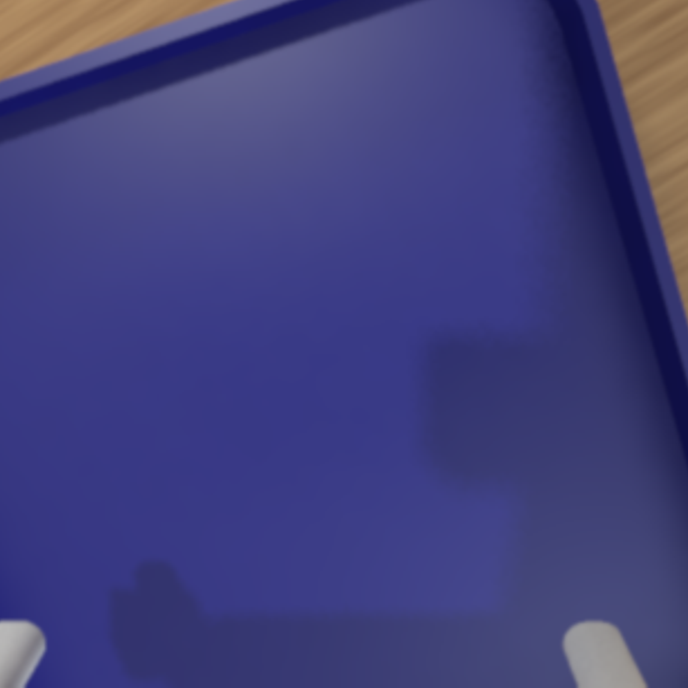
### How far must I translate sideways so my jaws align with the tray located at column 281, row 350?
1.0 cm left

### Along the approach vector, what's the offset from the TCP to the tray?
around 6.3 cm

